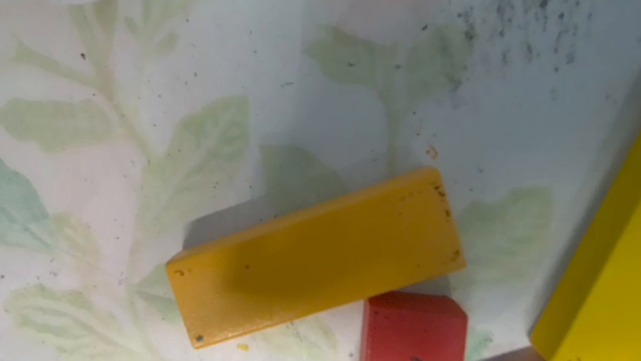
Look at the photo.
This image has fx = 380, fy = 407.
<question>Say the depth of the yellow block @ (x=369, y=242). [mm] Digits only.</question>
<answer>115</answer>
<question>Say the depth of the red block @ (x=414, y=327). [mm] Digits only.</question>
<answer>118</answer>
